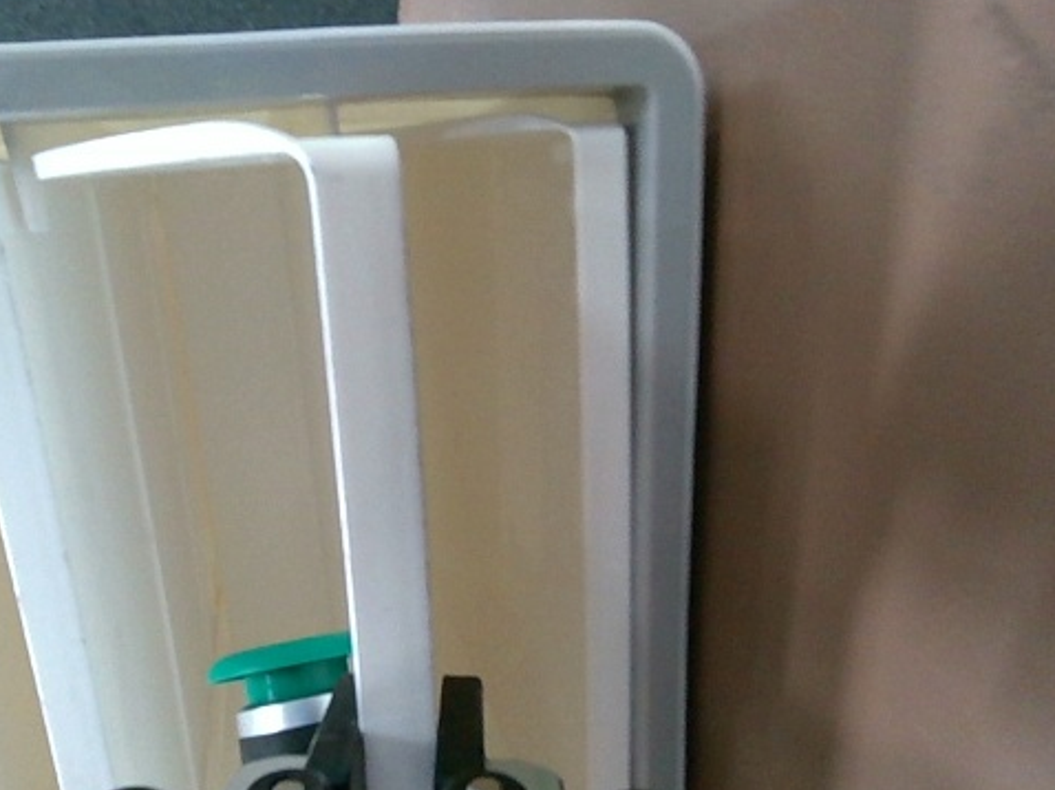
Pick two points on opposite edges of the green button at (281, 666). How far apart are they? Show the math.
Physical span ≈ 1.3 cm
Edge pixels: (277, 642), (288, 701)
Apparent span = √((288 - 277)² + (701 - 642)²) = 60 px
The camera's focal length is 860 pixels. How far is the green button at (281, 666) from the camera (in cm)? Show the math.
Distance = focal length · physical span / apparent span = 860 · 1.3 / 60 = 18.6 cm
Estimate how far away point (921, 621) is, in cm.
14.2
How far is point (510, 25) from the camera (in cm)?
17.4
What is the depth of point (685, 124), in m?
0.189
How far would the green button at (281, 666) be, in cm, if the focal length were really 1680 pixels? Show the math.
Distance = focal length · physical span / apparent span = 1680 · 1.3 / 60 = 36.4 cm
